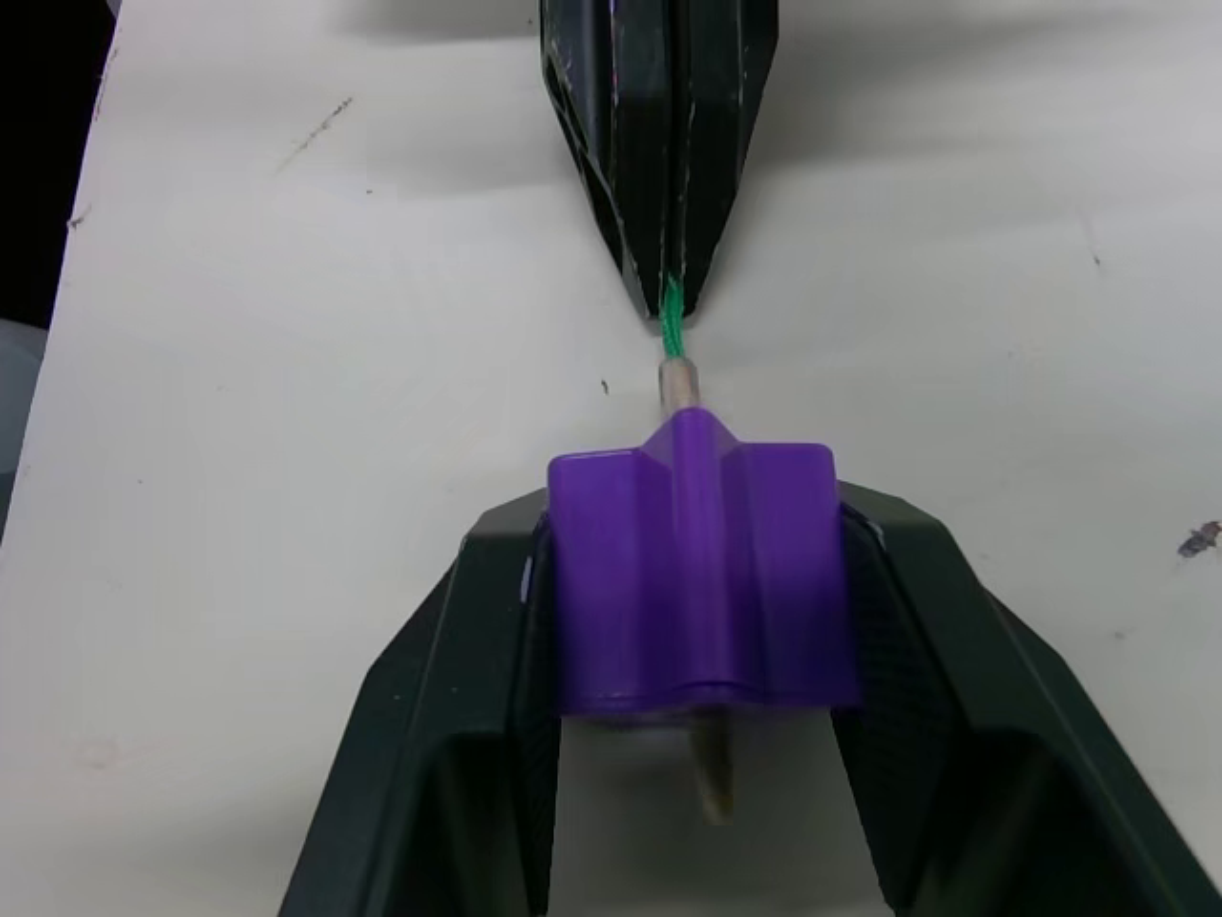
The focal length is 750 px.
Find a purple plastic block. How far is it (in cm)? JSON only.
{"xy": [697, 535], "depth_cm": 7.7}
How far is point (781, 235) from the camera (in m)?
0.126
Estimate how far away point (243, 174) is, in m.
0.136
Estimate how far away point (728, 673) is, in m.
0.071
